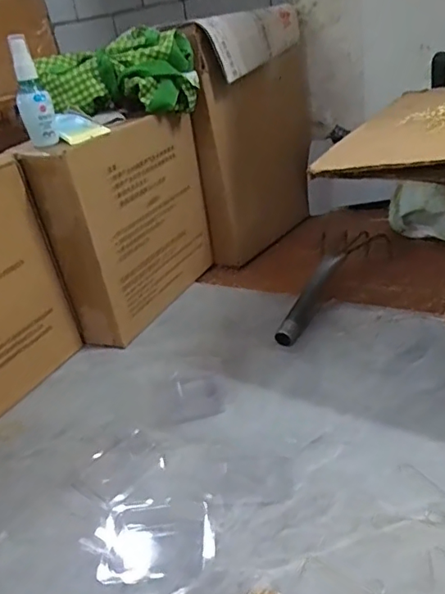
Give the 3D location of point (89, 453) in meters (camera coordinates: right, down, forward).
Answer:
(-0.143, 0.168, 0.562)

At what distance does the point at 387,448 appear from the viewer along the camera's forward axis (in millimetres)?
495

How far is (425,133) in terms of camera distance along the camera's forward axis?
0.56 m

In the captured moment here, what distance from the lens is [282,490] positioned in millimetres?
475

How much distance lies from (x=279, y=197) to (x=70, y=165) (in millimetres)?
497

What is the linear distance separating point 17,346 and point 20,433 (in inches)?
4.28

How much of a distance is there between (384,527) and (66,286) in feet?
1.64

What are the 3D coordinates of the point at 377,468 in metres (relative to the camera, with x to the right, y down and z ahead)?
(0.143, 0.158, 0.477)

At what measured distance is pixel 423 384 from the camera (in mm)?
568

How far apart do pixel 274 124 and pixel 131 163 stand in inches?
14.48

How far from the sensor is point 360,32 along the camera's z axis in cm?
98.9

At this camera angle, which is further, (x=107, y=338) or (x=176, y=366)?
(x=107, y=338)

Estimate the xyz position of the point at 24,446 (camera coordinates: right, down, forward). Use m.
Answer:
(-0.223, 0.168, 0.589)

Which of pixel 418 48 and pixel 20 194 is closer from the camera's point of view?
pixel 20 194

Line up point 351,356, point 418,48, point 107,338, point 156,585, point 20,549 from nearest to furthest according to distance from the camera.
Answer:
point 156,585 → point 20,549 → point 351,356 → point 107,338 → point 418,48

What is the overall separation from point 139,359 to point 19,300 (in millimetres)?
168

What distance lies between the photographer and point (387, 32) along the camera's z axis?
95.8cm

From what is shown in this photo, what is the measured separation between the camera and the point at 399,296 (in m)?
0.79

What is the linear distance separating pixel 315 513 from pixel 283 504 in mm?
30

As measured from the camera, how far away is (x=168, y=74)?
740 mm

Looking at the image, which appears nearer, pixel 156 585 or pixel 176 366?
pixel 156 585

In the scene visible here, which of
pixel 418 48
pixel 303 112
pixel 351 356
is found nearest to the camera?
pixel 351 356

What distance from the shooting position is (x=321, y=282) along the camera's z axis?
75.9cm
